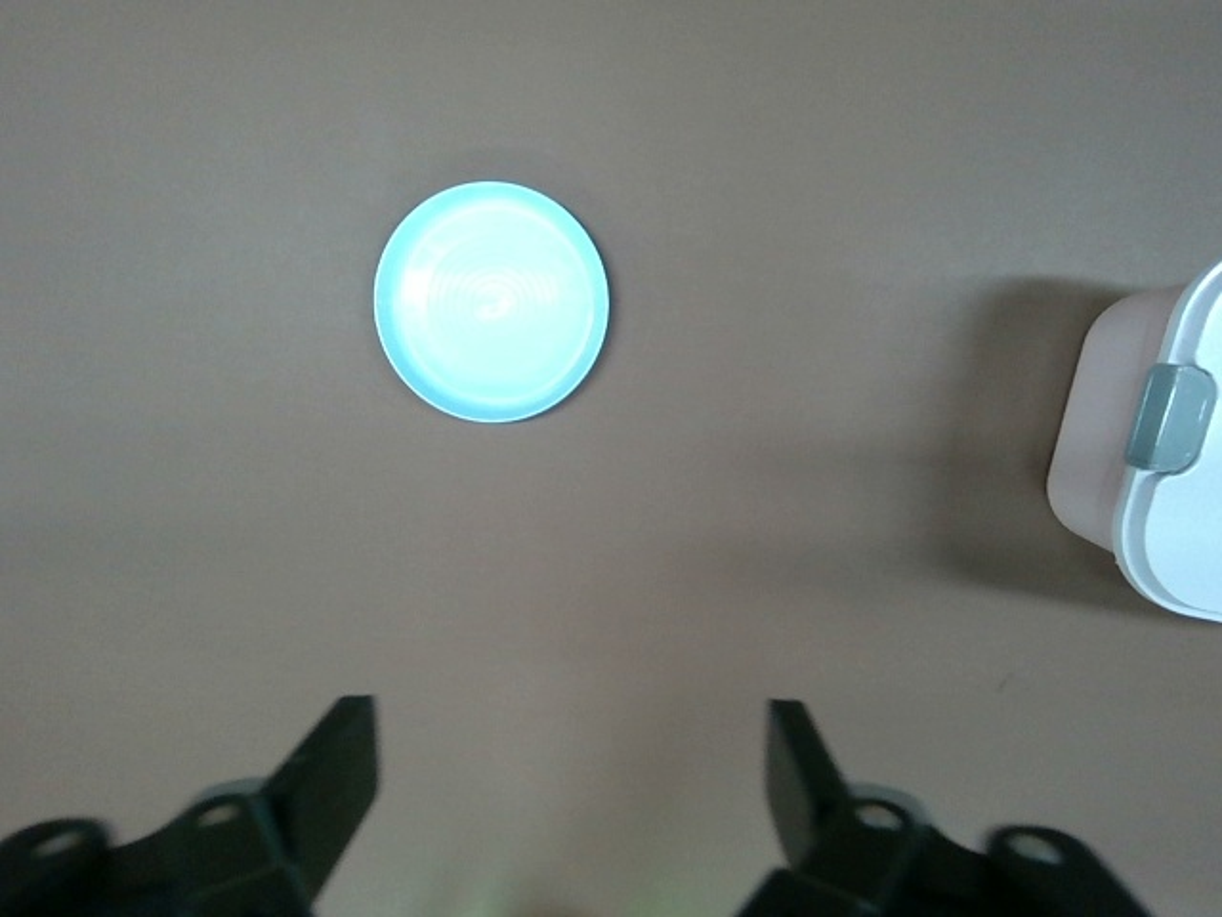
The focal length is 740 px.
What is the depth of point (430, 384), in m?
0.598
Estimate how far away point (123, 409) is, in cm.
61.7
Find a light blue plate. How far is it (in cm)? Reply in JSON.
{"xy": [489, 285], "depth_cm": 58.7}
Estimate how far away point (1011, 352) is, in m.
0.591
